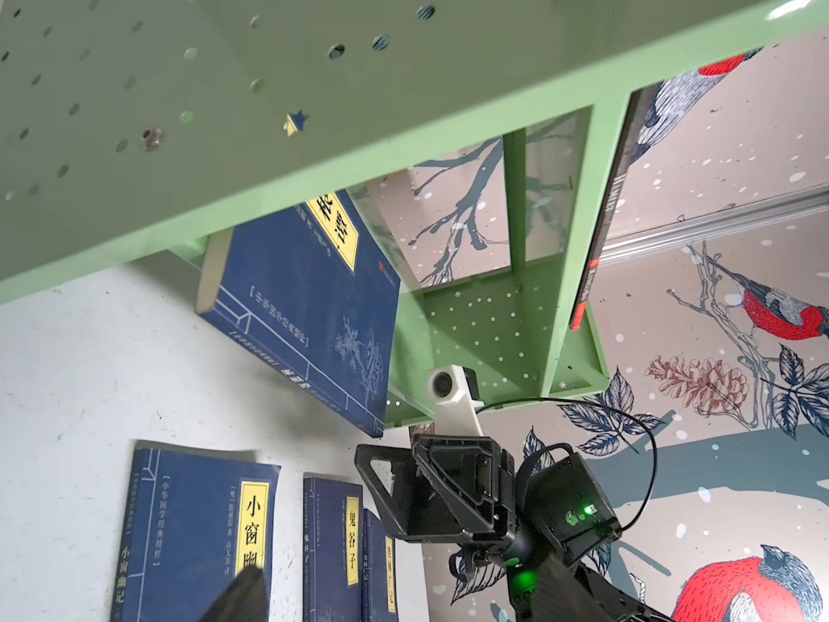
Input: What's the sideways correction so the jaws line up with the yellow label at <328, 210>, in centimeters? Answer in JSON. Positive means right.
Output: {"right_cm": -4}
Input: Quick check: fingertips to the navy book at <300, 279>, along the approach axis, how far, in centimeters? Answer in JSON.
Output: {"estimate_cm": 15}
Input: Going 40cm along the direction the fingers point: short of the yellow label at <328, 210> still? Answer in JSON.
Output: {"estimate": false}
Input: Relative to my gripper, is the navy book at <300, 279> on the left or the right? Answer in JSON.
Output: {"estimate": "left"}
